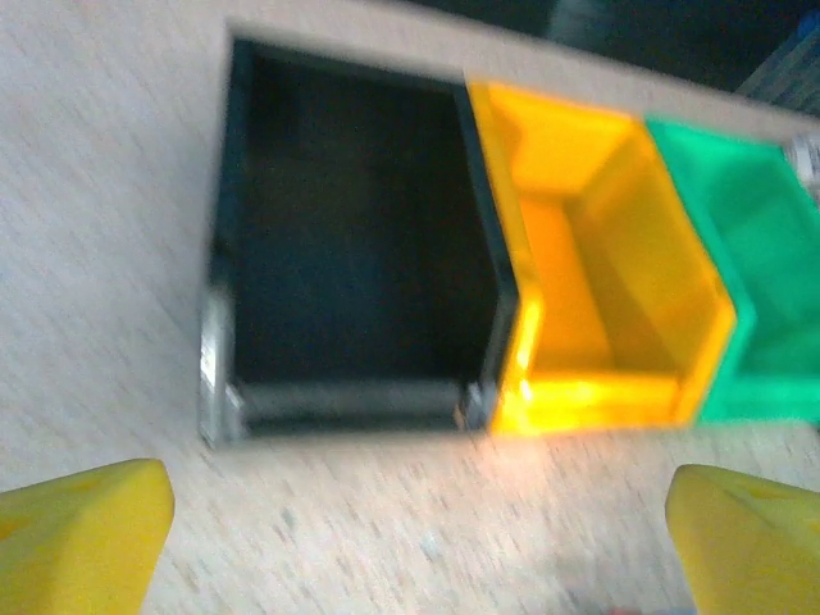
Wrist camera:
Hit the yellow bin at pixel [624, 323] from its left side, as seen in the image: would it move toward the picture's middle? no
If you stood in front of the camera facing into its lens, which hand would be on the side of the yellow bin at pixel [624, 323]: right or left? left
